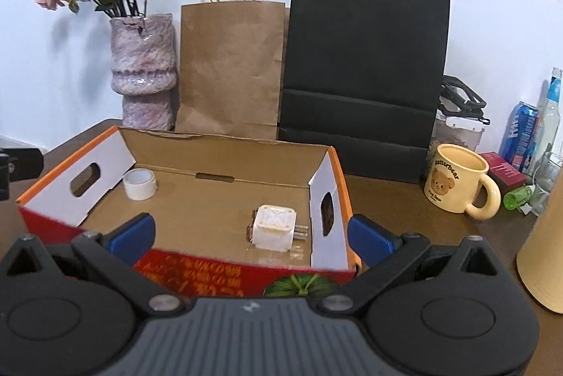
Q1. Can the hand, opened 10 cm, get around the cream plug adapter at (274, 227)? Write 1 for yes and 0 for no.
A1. 1

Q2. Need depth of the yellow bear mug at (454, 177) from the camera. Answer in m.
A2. ~0.347 m

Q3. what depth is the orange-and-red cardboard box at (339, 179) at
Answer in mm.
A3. ~314 mm

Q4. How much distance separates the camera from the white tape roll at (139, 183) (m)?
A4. ~0.359 m

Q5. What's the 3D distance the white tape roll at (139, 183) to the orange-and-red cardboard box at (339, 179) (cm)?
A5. ~24.4 cm

